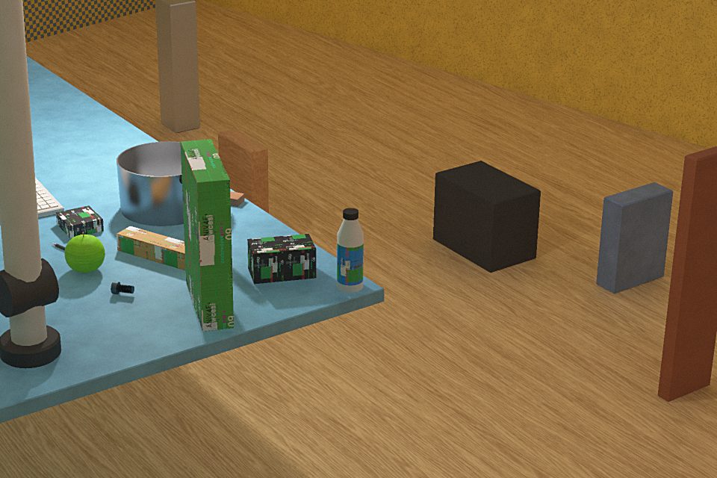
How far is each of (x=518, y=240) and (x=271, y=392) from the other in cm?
109.8

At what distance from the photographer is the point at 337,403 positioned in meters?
4.020

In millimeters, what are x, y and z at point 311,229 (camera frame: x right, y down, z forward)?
(-159, -31, 5020)

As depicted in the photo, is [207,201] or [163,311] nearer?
[207,201]

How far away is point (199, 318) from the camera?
2782 mm

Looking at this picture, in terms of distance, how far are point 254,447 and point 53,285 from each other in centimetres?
132.9

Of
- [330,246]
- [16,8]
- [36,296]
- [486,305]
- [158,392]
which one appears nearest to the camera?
[16,8]

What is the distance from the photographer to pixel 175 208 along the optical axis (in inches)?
124.11

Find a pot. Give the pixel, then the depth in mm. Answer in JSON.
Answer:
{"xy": [149, 190], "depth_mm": 3130}

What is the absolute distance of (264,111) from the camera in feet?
19.802

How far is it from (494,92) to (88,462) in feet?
10.002

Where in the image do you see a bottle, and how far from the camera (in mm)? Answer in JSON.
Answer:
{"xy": [349, 252], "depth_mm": 2863}

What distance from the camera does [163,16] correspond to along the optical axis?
5644 millimetres

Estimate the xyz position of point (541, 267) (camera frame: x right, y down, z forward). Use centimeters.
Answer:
(58.8, 9.0, 478.6)

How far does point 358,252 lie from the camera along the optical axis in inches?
112.98

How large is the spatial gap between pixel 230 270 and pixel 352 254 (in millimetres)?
271

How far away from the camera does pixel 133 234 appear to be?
303.4cm

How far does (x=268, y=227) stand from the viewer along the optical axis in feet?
10.388

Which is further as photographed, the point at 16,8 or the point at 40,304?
the point at 40,304
